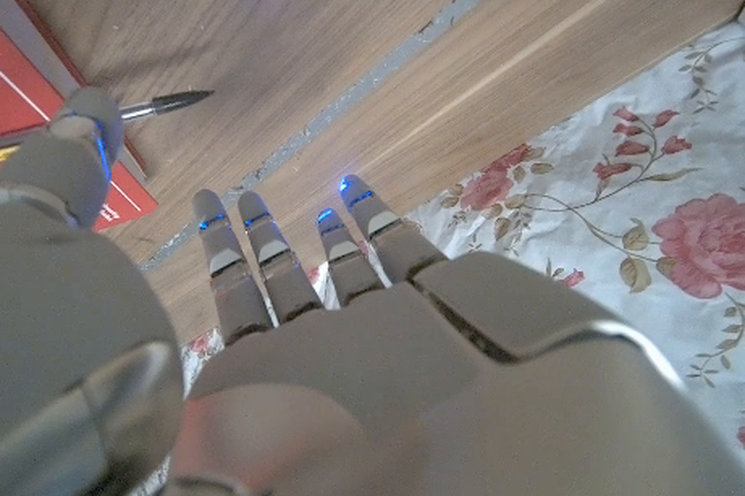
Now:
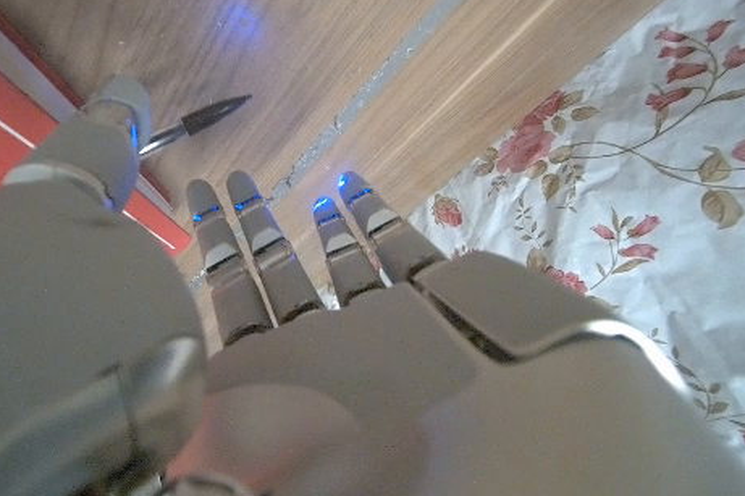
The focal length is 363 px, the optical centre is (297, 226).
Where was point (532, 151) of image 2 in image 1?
[492, 194]
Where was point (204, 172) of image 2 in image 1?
[179, 151]
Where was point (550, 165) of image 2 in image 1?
[504, 209]
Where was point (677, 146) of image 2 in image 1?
[611, 213]
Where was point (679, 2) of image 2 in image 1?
[638, 86]
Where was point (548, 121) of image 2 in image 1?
[511, 170]
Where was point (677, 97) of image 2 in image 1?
[619, 170]
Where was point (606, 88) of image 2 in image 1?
[565, 149]
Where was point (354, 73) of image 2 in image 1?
[323, 91]
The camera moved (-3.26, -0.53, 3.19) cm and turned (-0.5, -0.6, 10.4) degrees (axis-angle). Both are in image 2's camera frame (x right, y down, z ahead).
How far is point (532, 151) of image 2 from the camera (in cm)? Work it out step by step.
Match in image 1: (492, 194)
Lens distortion: small
With the camera's turn undone = (492, 194) rotated by (0.5, 0.6, -10.4) degrees = (488, 155)
Disparity in x = 488 - 532 = -44 px
Pixels from centre = 488 - 297 = 191 px
Depth = (focal length × move right - pixels from centre × move ahead) / disparity = (363 × (-3.26) - 191 × 3.19) / (-44) = (-1183.38 - 609.29) / (-44) = -1792.67 / (-44) = 40.7 cm
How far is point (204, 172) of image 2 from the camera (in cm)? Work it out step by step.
Match in image 1: (179, 151)
Lens distortion: small
With the camera's turn undone = (179, 151) rotated by (0.5, 0.6, -10.4) degrees = (171, 170)
Disparity in x = 171 - 204 = -33 px
Pixels from centre = 171 - 297 = -126 px
Depth = (focal length × move right - pixels from centre × move ahead) / disparity = (363 × (-3.26) - (-126) × 3.19) / (-33) = (-1183.38 - (-401.94)) / (-33) = -781.44 / (-33) = 23.7 cm
